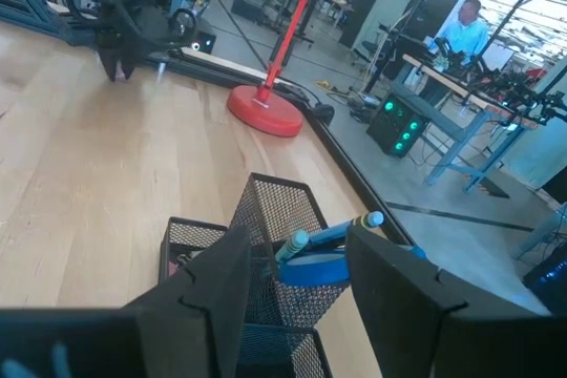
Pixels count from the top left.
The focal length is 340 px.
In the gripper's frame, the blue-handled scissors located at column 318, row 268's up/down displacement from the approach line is 3.7 centimetres down.
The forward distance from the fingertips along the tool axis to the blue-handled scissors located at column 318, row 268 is 4.2 centimetres.
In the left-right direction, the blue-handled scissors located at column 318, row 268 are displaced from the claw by 1.7 centimetres to the right.
